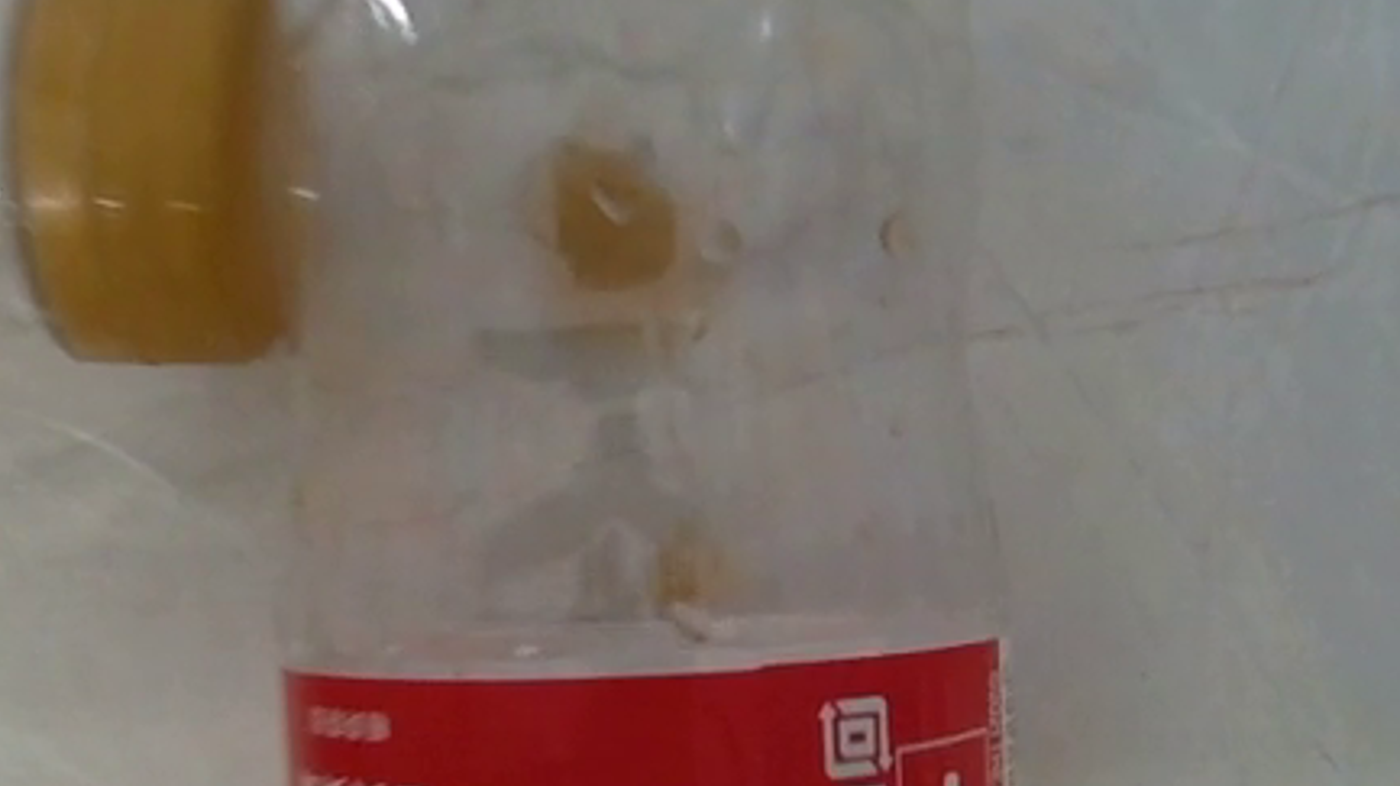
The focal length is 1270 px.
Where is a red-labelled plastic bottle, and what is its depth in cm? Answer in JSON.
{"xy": [645, 722], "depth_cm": 8.2}
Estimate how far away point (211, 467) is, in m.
0.148
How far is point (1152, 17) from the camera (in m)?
0.140
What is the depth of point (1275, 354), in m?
0.137
